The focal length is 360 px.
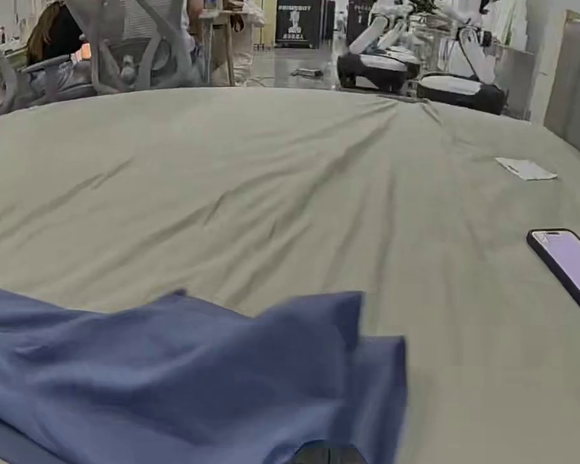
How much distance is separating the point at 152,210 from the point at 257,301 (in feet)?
0.65

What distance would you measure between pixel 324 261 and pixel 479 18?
2920 millimetres

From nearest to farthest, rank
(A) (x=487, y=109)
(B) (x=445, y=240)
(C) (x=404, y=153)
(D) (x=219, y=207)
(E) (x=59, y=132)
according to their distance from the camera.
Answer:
(B) (x=445, y=240) < (D) (x=219, y=207) < (C) (x=404, y=153) < (E) (x=59, y=132) < (A) (x=487, y=109)

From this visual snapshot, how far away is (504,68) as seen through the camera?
9.281 feet

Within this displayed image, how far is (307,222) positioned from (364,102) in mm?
620

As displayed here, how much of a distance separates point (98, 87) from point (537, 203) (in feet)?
5.49

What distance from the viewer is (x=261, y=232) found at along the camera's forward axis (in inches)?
14.16

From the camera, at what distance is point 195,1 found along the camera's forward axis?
1.45 m

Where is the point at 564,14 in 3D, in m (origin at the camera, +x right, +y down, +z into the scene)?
(0.742, -0.664, 0.729)

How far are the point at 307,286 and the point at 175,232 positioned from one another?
6.04 inches

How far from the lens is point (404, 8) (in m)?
2.99

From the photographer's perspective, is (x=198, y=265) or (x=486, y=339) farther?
(x=198, y=265)

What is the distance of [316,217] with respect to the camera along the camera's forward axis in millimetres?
383

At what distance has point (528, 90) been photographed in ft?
8.18

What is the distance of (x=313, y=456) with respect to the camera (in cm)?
8.7

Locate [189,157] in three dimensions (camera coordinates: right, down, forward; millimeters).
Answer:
(-151, -114, 534)

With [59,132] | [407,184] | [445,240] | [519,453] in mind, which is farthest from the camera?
[59,132]

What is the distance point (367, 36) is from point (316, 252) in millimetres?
3720

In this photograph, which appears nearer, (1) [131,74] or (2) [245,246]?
(2) [245,246]

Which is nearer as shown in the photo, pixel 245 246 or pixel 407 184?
pixel 245 246

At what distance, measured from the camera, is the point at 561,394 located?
0.19 m

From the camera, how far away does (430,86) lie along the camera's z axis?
2.59 m

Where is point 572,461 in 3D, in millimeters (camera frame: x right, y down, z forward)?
(173, 138, 147)
